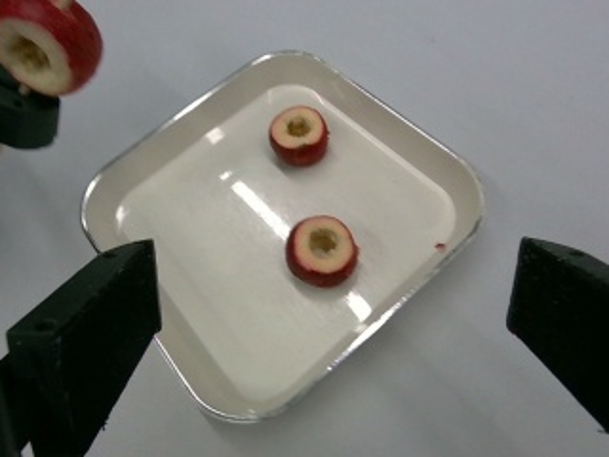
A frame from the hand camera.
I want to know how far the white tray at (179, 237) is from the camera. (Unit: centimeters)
20.5 cm
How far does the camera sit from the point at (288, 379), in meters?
0.167 m
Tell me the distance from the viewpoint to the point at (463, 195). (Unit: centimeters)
18.6 cm
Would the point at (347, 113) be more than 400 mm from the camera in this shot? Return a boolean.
false
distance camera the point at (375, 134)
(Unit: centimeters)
21.4 cm
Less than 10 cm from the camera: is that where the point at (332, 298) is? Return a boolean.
false
